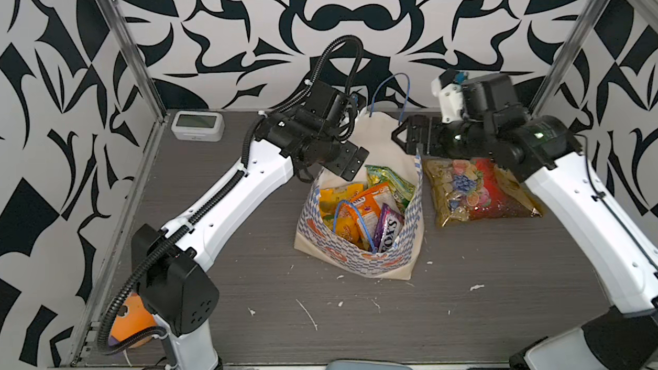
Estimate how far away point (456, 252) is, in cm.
94.2
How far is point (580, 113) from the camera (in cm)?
106.6
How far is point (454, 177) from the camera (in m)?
1.005
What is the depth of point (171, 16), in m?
1.018
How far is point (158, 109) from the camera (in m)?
1.240
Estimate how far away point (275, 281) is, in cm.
89.9
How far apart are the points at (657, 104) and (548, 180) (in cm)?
55.3
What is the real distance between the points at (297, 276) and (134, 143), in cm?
63.3
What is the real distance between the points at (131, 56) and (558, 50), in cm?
119.2
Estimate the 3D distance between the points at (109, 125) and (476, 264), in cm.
97.4
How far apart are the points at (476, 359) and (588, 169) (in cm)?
50.7
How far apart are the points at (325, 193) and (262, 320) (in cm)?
32.4
